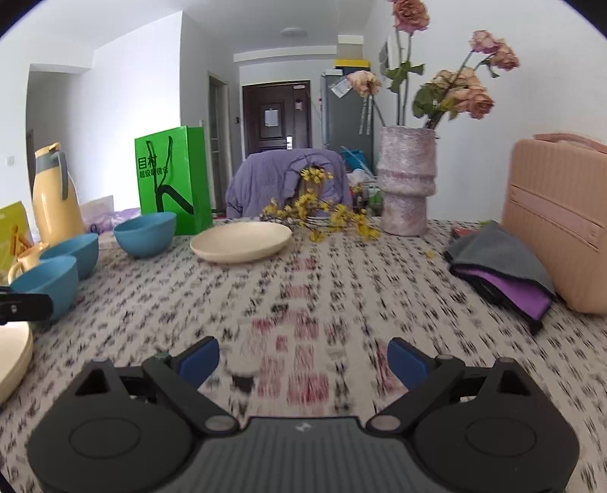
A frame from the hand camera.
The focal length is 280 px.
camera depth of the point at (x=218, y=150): 3.68 m
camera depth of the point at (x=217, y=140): 3.60 m
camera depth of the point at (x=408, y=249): 0.52 m
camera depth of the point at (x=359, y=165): 2.41 m
